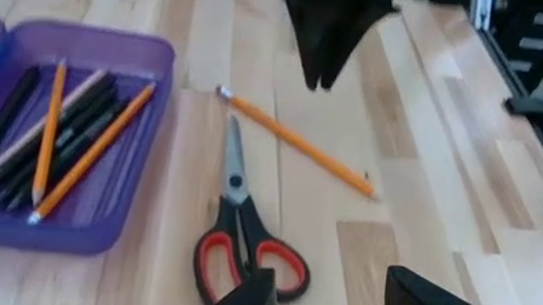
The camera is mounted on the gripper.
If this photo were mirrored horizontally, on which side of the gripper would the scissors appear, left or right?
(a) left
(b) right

b

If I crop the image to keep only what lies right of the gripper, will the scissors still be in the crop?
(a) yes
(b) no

b

